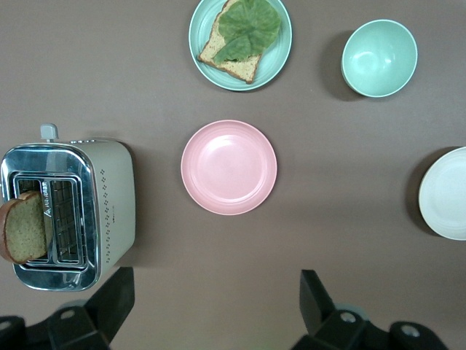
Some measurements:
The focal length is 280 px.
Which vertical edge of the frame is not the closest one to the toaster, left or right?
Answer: right
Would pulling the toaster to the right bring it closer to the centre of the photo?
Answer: yes
